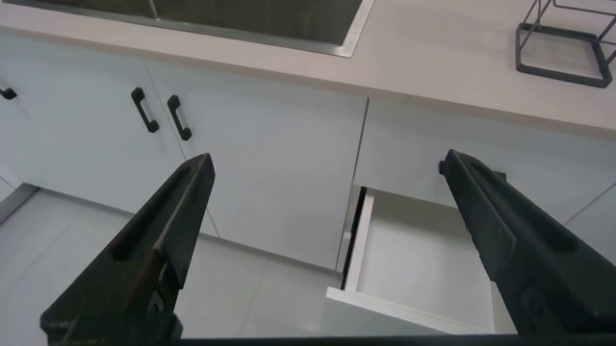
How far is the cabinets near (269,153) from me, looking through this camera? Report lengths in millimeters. The cabinets near (269,153) sits about 569 mm away.
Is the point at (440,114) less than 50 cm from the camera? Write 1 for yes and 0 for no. 1
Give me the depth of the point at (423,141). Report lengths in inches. It's roughly 17.8 in from the lens.
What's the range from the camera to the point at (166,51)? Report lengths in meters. Depth: 0.444 m.
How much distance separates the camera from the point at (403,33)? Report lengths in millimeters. The depth is 496 mm.
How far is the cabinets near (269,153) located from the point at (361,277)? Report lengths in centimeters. About 32.9 cm, straight-line.
